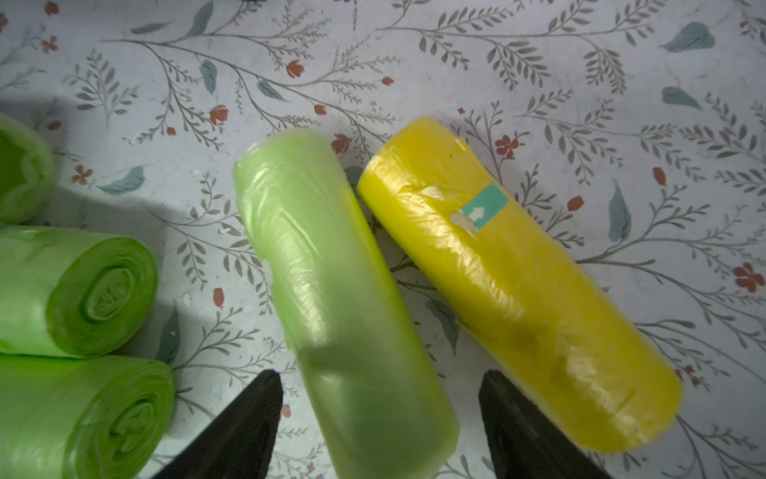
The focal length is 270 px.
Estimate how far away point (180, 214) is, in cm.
15.5
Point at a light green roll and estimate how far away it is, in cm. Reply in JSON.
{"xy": [86, 414], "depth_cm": 9.8}
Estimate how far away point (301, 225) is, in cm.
10.4
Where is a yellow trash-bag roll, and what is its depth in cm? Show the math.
Location: (530, 305)
Endpoints: (472, 335), (563, 250)
Apparent size = √((563 − 472)² + (335 − 250)²) = 125 px
Actual size ≈ 4.8 cm
Depth = focal length × actual size / apparent size = 270 × 4.8 / 125 = 10.4 cm
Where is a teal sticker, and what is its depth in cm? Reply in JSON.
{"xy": [480, 210], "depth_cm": 10.5}
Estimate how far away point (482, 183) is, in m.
0.11
